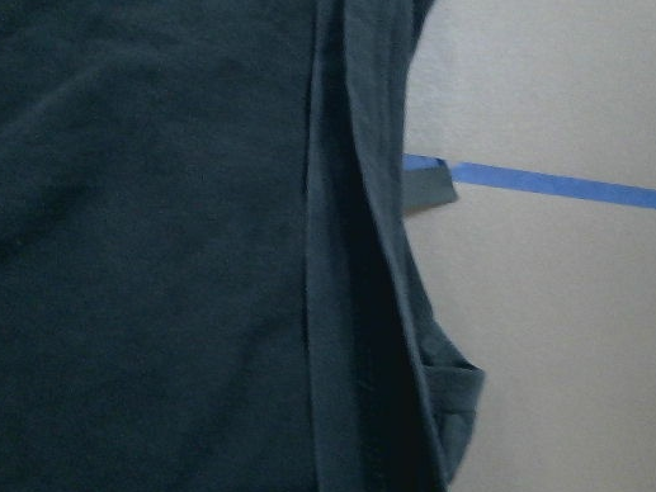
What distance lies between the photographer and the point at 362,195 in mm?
234

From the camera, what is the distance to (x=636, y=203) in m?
0.27

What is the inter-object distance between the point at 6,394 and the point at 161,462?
5.4 cm

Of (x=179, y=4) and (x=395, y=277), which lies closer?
(x=395, y=277)

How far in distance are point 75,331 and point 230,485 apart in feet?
0.24

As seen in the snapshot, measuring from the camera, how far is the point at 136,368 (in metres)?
0.20

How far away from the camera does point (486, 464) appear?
0.22 meters

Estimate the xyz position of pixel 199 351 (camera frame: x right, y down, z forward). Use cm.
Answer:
(-4.5, 3.7, 20.8)

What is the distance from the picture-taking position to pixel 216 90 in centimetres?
23.9

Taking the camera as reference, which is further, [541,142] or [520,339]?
[541,142]

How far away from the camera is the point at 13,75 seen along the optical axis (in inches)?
8.89

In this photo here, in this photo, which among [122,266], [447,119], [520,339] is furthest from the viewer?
[447,119]

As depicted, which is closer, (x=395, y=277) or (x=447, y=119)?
(x=395, y=277)

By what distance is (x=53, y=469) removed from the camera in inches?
7.41

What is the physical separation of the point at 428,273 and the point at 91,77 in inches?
6.01

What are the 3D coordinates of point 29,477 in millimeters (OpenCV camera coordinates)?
(-93, 73, 187)

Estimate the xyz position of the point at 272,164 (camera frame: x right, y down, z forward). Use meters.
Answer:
(-0.022, -0.033, 0.236)

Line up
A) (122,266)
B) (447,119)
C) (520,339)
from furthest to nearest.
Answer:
1. (447,119)
2. (520,339)
3. (122,266)

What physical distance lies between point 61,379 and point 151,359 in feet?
0.09

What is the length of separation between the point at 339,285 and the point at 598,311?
11.5 cm

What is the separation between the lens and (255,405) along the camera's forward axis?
0.677ft

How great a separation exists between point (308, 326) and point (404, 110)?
102 mm

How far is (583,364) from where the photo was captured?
0.785 feet
